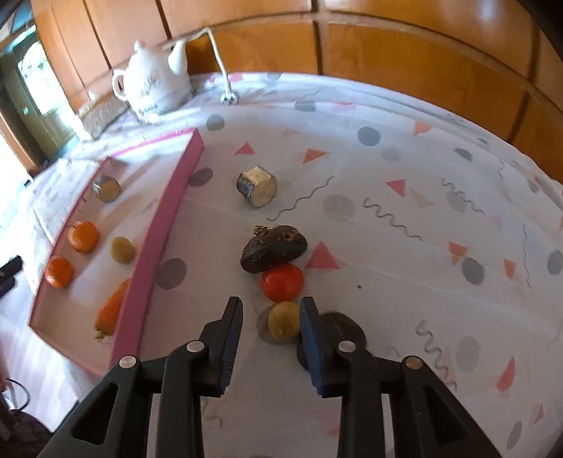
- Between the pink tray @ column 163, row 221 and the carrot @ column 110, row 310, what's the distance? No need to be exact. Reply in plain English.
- Going straight from the pink tray @ column 163, row 221 to the carrot @ column 110, row 310 covers 10 centimeters.
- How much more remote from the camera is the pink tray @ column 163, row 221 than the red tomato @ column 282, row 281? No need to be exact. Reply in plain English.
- The depth gap between the red tomato @ column 282, row 281 and the farther pink tray @ column 163, row 221 is 4 centimeters.
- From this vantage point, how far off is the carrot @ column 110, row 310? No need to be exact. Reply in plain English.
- Judging by eye, the carrot @ column 110, row 310 is 15 centimeters from the camera.
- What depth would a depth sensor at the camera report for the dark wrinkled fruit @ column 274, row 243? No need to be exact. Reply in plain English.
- The dark wrinkled fruit @ column 274, row 243 appears at a camera distance of 16 centimeters.
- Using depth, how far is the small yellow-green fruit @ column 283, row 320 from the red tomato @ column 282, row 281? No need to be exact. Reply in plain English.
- The real-world distance between the small yellow-green fruit @ column 283, row 320 and the red tomato @ column 282, row 281 is approximately 3 centimeters.
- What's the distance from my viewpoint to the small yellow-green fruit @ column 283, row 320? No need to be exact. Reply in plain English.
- The depth at the small yellow-green fruit @ column 283, row 320 is 14 centimeters.
